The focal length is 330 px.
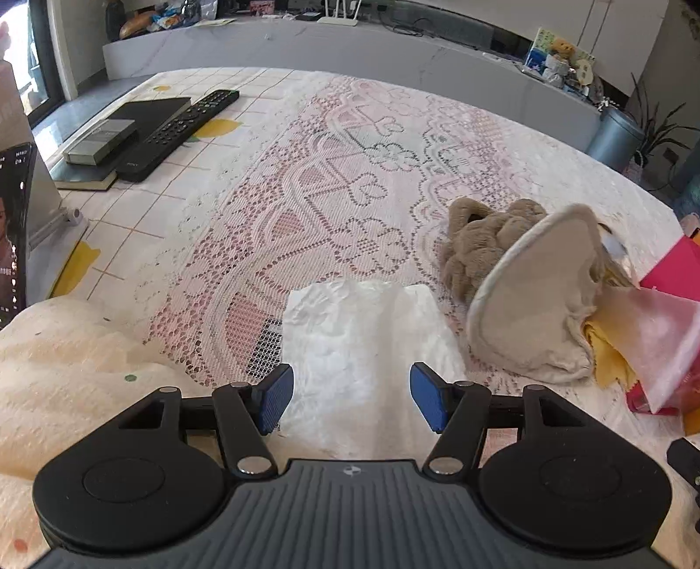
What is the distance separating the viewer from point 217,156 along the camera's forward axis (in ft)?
1.033

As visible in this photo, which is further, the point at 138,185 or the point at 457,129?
the point at 457,129

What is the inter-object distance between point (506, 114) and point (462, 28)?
1.833 ft

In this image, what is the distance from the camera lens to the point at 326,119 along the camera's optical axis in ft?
1.229

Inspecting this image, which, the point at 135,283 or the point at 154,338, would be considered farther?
the point at 135,283

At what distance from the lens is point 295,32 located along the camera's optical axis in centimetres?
123.3

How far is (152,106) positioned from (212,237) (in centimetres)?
31.8

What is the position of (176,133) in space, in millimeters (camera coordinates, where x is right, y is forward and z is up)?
(-209, 317, 191)

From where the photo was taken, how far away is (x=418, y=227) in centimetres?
28.2

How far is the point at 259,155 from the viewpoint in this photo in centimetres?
31.9

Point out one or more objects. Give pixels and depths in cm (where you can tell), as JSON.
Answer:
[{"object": "folded white cloth", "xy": [359, 346], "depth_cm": 18.6}, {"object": "remote", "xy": [175, 129], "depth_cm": 32.4}, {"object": "stand", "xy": [52, 232]}, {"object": "beige slipper", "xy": [530, 302], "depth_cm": 19.5}]

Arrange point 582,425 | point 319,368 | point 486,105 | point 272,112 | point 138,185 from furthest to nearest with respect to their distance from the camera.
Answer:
point 486,105, point 272,112, point 138,185, point 319,368, point 582,425

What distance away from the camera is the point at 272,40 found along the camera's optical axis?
1272mm

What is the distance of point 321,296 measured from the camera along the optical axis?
20.9 centimetres

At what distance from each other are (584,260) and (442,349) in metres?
0.132

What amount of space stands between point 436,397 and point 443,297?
0.149 meters

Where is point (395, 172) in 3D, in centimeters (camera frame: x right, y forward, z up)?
(4.6, 32.6, 12.6)

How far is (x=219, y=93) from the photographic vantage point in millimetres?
391
